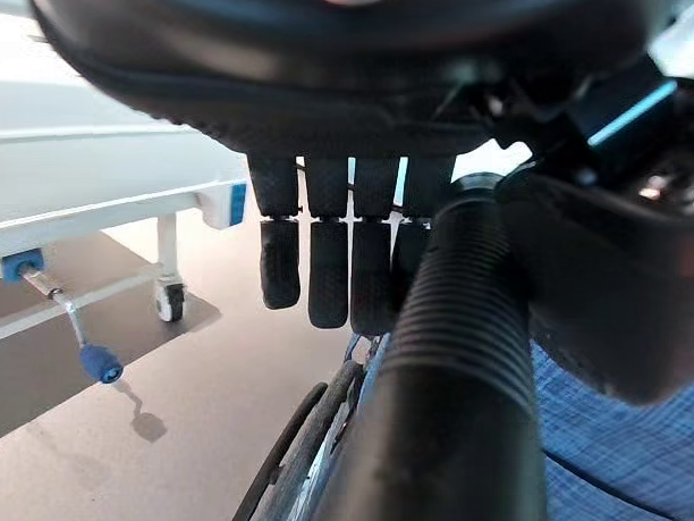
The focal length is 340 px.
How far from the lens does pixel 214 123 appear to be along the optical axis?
0.229 feet

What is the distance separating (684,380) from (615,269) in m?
0.02

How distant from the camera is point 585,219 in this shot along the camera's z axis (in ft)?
0.16

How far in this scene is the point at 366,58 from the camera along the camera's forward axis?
0.05m

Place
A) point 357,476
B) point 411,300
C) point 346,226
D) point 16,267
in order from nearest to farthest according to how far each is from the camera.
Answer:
point 357,476
point 411,300
point 346,226
point 16,267

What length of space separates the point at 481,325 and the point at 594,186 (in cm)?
2.5

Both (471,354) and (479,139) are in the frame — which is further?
(479,139)

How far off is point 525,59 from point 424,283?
0.04 metres

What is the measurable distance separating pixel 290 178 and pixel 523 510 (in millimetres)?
110

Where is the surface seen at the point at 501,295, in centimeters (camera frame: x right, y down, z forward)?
(2.7, 0.6, 5.8)

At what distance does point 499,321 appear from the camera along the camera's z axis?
5.3 centimetres

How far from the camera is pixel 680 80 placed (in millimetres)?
47

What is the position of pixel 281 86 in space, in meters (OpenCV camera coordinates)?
(-0.010, -0.028, 0.058)

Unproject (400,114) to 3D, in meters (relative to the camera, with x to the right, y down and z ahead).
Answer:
(0.010, -0.026, 0.061)

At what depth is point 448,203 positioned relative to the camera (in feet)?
0.26

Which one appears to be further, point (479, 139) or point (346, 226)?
point (346, 226)

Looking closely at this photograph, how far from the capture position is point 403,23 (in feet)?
0.16

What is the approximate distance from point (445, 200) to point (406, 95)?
0.104 ft

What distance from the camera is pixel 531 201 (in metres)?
0.06

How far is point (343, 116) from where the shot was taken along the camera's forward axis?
2.47 inches

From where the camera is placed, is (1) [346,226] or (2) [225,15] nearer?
(2) [225,15]

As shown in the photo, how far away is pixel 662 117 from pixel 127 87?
85 millimetres

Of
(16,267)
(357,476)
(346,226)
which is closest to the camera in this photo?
(357,476)
